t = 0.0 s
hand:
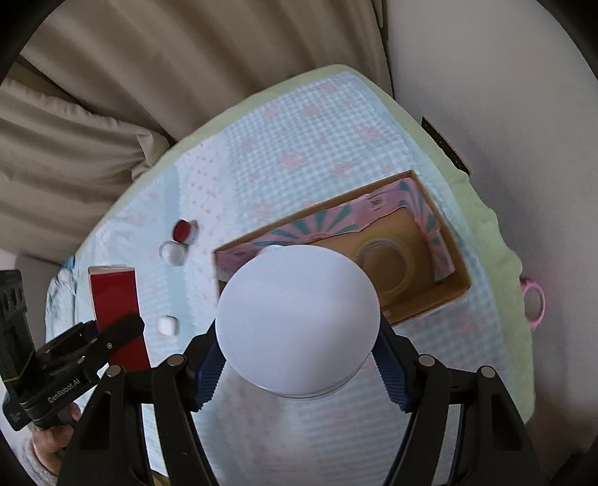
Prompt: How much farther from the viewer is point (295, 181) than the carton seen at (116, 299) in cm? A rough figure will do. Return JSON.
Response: {"answer_cm": 28}

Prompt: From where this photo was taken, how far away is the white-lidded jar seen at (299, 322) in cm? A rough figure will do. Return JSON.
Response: {"answer_cm": 8}

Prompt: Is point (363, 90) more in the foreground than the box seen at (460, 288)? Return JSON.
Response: {"answer": false}

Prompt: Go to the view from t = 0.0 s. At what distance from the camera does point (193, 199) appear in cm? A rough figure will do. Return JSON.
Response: {"answer_cm": 52}

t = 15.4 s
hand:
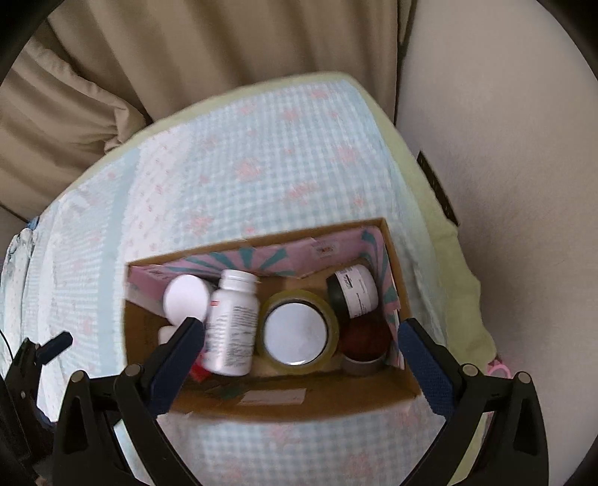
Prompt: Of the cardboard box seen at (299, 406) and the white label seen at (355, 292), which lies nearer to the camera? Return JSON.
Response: {"answer": "cardboard box"}

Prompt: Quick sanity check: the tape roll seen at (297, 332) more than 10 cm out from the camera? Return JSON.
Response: {"answer": true}

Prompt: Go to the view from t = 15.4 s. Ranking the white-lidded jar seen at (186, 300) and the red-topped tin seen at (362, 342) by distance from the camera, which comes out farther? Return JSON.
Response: {"answer": "white-lidded jar"}

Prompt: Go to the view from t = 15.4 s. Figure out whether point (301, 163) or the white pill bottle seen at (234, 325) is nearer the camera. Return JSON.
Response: {"answer": "white pill bottle seen at (234, 325)"}

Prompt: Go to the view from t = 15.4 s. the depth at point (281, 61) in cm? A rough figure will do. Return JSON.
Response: {"answer_cm": 48}

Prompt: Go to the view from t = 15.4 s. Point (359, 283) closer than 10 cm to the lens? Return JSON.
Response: {"answer": false}

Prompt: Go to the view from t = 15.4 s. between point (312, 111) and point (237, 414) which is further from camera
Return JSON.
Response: {"answer": "point (312, 111)"}

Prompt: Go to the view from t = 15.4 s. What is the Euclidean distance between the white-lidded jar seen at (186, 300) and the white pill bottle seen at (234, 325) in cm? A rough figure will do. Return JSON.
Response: {"answer_cm": 8}

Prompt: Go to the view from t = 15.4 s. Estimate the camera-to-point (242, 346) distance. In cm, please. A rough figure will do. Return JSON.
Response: {"answer_cm": 20}

